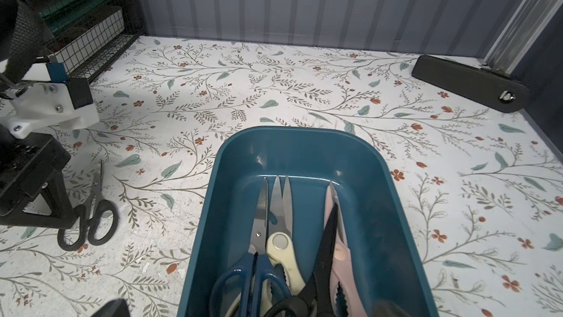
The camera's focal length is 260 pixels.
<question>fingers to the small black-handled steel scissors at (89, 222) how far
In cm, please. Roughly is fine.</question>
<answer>Close to 26 centimeters.</answer>
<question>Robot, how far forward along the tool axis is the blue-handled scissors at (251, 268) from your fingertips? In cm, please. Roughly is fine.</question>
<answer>Approx. 10 centimeters.</answer>
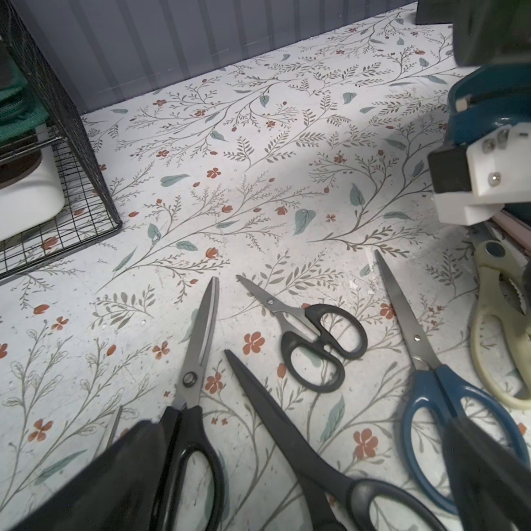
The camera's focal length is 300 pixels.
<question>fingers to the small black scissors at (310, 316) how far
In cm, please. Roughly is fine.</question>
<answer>Close to 13 centimeters.</answer>
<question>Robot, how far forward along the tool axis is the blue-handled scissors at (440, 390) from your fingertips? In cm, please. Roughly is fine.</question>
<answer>Approx. 7 centimeters.</answer>
